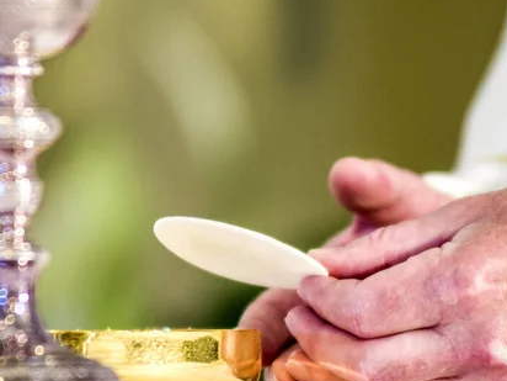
The actual length of the small white object in hand @ <236, 253> is close to 7.6 cm.
